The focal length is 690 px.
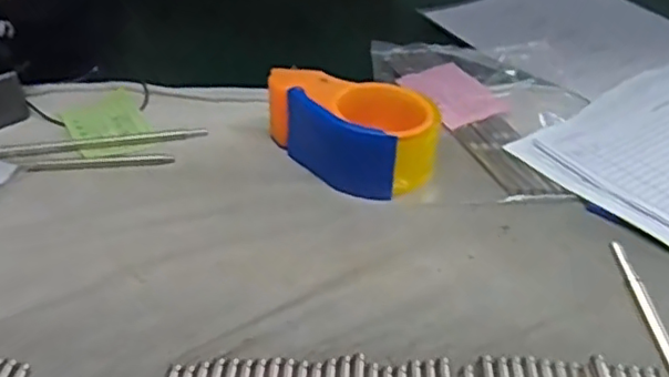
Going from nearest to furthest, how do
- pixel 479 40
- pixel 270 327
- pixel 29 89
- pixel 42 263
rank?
pixel 270 327
pixel 42 263
pixel 29 89
pixel 479 40

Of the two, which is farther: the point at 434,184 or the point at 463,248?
the point at 434,184

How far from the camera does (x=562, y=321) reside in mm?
419

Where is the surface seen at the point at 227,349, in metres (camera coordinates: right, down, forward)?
(-0.063, 0.094, 0.402)

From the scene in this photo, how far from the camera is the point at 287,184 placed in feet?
1.805

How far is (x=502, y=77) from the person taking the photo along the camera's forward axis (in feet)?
2.172

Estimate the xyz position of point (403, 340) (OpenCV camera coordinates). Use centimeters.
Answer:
(4.1, 9.1, 40.9)

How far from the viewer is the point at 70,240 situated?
0.482 metres

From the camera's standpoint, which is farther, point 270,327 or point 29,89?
point 29,89

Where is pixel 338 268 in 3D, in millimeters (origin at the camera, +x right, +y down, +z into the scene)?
(3, 54, 466)

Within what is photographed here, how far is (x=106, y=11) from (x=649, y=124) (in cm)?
57.2

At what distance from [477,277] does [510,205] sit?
87 millimetres

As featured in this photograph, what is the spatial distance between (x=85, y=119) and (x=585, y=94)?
0.462 meters

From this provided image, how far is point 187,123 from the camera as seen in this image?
628 mm

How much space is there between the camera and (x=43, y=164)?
1.858ft

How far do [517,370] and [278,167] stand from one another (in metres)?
0.259

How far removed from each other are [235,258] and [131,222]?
0.084 m

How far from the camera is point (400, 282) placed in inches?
17.71

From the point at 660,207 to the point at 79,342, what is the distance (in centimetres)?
41.3

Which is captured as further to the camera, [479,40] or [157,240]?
[479,40]

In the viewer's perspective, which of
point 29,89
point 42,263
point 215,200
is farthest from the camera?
point 29,89

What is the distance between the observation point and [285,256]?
47.7cm

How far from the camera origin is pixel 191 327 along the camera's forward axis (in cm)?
42.0
